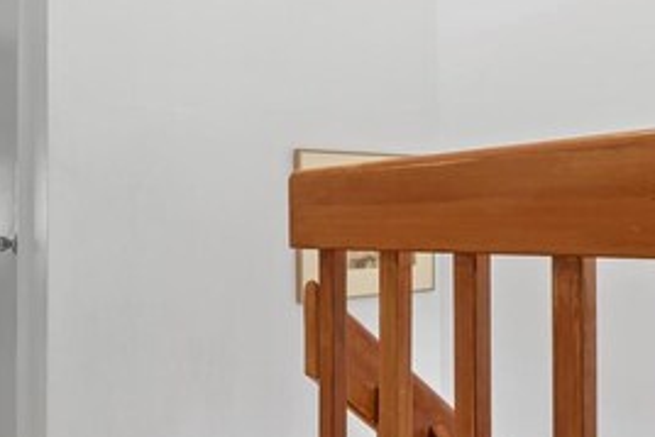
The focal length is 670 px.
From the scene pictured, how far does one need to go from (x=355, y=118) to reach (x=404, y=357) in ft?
5.95

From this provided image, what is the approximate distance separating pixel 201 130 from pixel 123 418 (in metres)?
0.91

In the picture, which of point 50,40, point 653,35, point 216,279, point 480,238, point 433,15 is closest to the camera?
point 480,238

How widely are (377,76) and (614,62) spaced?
0.79 meters

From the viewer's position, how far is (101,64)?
1.83m

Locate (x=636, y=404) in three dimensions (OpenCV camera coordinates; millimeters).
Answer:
(973, 620, 2433)

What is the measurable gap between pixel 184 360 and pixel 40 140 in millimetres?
784

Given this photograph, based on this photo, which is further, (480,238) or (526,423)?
(526,423)

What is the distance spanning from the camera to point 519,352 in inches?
110

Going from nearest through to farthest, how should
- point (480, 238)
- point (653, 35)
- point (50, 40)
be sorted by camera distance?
1. point (480, 238)
2. point (50, 40)
3. point (653, 35)

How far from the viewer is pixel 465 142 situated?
2.93 meters

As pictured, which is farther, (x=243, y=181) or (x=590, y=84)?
(x=590, y=84)

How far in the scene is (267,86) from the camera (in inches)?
89.7

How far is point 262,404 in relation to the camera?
2187 millimetres

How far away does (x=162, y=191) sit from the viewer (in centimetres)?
196

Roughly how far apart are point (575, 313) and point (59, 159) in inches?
56.3

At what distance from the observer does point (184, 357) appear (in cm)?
198

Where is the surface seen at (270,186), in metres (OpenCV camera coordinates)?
(-0.21, -0.10, 2.26)

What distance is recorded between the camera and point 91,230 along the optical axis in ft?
5.86

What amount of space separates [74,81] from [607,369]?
2.00m

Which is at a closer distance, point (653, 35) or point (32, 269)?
point (32, 269)

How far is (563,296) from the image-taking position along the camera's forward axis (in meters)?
0.71

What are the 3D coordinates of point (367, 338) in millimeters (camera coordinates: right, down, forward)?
(50, 183, 1034)
